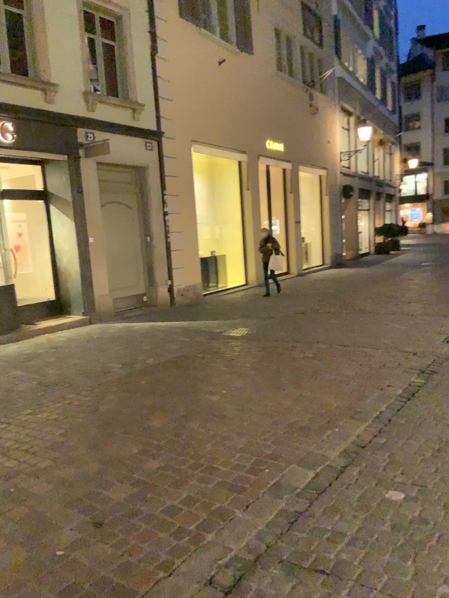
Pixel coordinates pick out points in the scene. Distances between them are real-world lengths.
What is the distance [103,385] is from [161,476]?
2.06 meters

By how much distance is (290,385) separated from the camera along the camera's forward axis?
4480 mm

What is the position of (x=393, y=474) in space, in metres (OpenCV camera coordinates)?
(0.94, 1.01, 2.75)

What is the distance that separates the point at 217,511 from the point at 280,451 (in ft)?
2.55

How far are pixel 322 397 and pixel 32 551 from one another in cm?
256

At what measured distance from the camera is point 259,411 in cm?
386

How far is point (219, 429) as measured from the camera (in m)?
3.52

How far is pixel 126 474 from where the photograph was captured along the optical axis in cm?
291

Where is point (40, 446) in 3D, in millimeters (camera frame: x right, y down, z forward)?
(-1267, 1062, 3416)

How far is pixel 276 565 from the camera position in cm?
205

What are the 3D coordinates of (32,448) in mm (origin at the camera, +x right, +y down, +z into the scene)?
(-1303, 1067, 3383)

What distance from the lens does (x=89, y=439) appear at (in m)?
3.47

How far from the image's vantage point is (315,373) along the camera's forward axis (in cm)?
481

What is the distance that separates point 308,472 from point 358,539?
0.68 metres

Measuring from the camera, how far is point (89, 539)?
7.50 feet

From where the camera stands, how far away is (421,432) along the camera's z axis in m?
3.32
